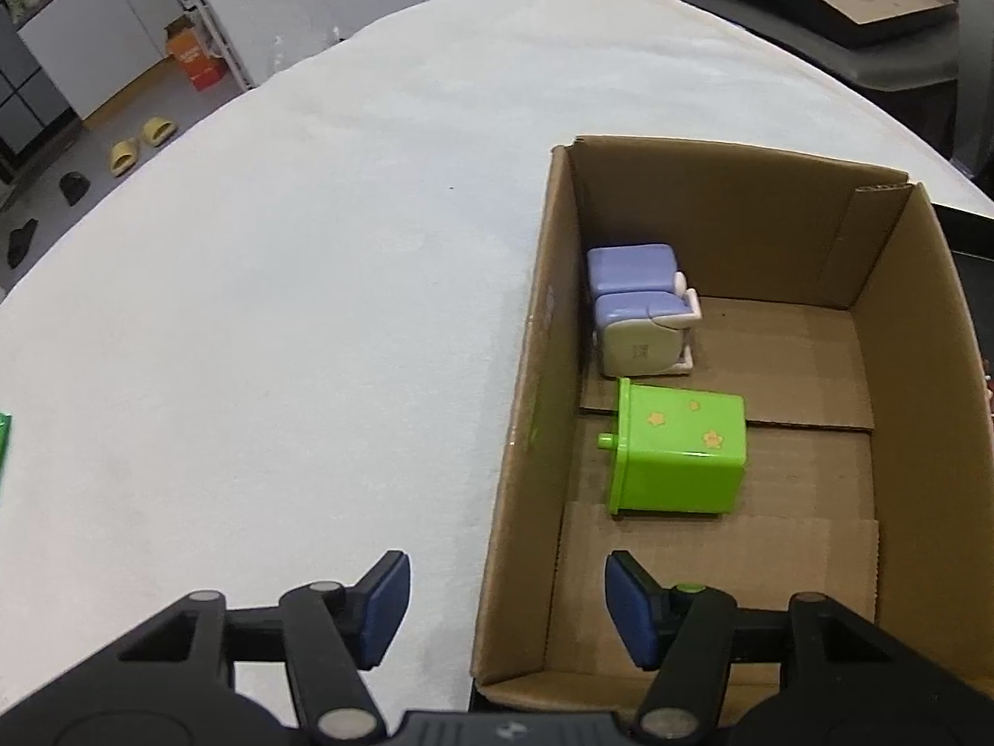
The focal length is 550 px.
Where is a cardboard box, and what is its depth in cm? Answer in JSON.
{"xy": [821, 270], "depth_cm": 20.8}
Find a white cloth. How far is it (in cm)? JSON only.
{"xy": [254, 377], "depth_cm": 28.8}
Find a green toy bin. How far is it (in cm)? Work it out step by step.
Location: (677, 447)
Edge pixels: (671, 387), (672, 511)
Span in the image = √((672 - 671)² + (511 - 387)²) = 124 px
Actual span ≈ 4.4 cm
Distance = focal length · actual span / span in the image = 550 · 4.4 / 124 = 19.5 cm
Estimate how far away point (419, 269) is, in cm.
29.5
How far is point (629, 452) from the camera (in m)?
0.180
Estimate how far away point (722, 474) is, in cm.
17.9
